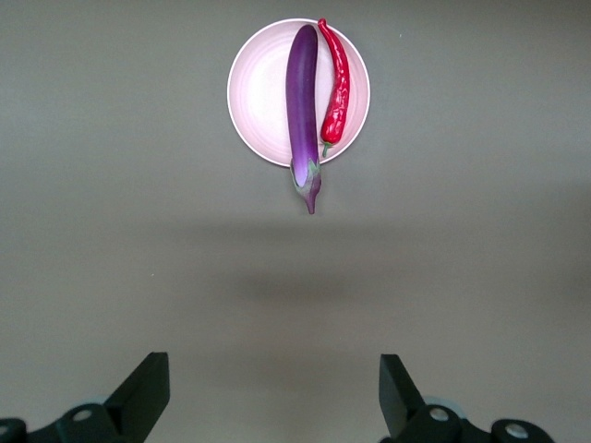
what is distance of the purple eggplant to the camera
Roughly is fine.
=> 47 centimetres.
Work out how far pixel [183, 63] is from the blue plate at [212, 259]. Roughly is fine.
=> Not in the image.
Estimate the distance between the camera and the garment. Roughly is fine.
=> Can't see any garment.
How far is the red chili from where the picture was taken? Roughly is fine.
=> 48 centimetres.
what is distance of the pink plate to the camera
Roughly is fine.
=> 51 centimetres.
